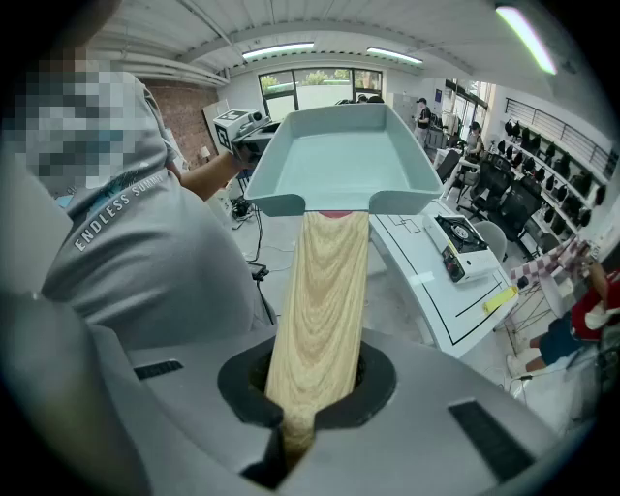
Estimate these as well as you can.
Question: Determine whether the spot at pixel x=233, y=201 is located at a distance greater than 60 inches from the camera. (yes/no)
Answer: yes

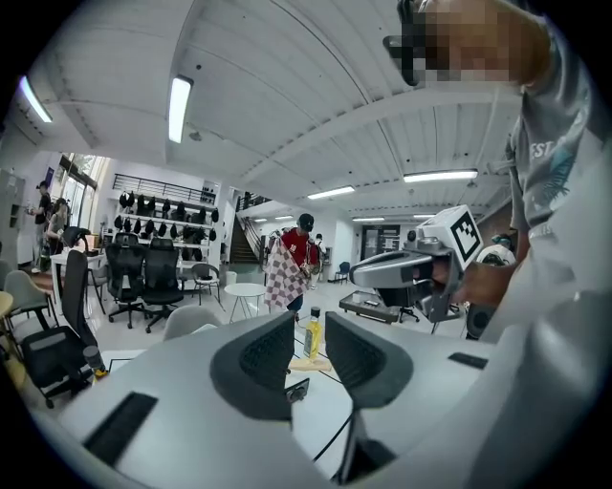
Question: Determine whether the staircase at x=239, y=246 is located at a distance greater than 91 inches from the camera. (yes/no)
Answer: yes

